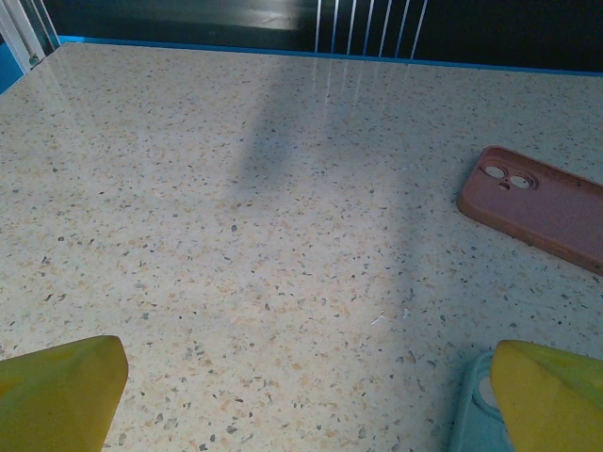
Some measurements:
The arm's lateral step to align the jaws with the red case near (536, 208) is 6.0 inches right.
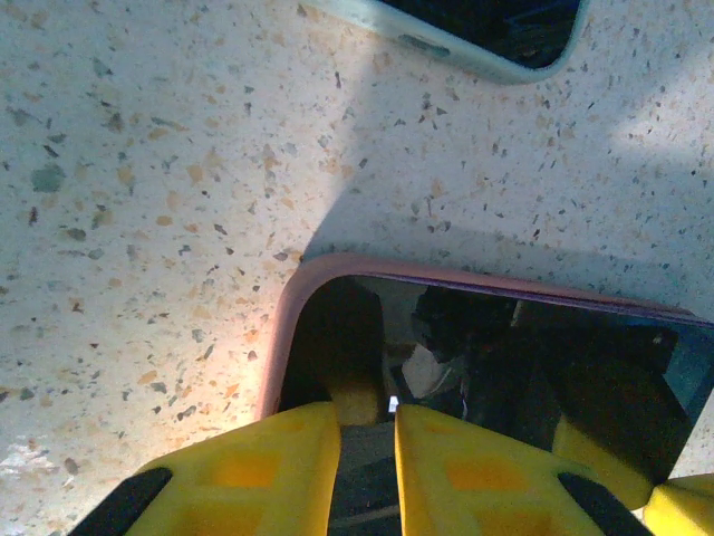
The arm's lateral step to align the jaws with the pink case near (279, 335) is 0.7 inches left.
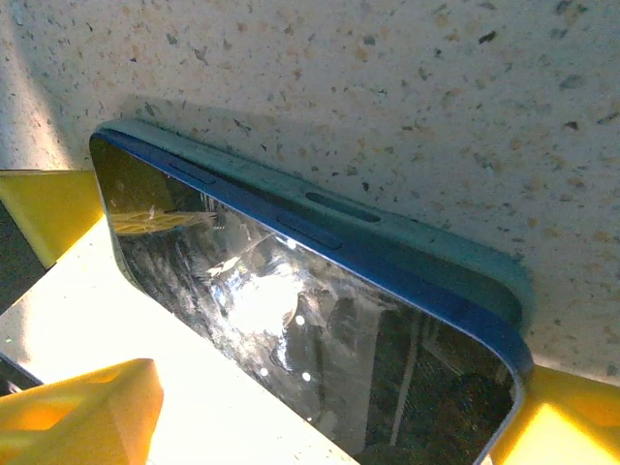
The arm's lateral step to align the jaws with the pale grey-blue case near (417, 242) is 1.0 inches right.
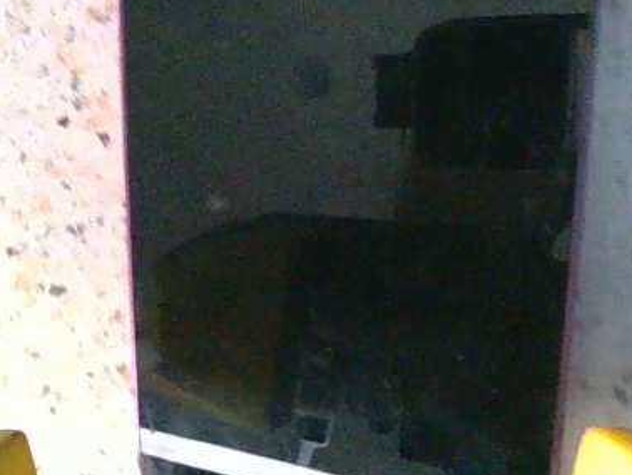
The arm's lateral step to align the jaws with the phone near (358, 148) is 0.4 inches right.
